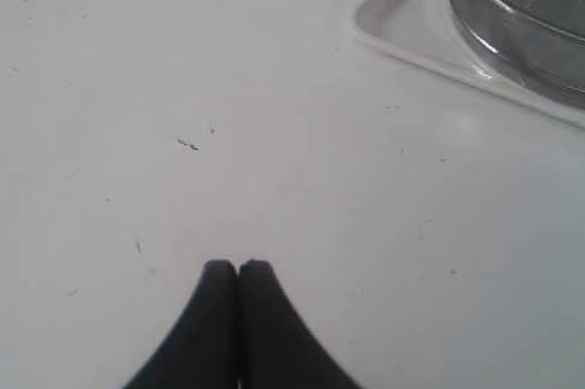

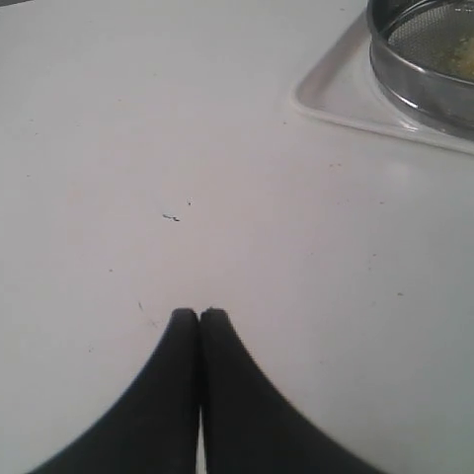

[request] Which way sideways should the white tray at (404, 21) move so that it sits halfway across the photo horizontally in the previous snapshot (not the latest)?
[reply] left
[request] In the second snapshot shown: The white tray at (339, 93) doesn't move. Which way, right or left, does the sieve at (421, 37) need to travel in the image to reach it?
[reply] left
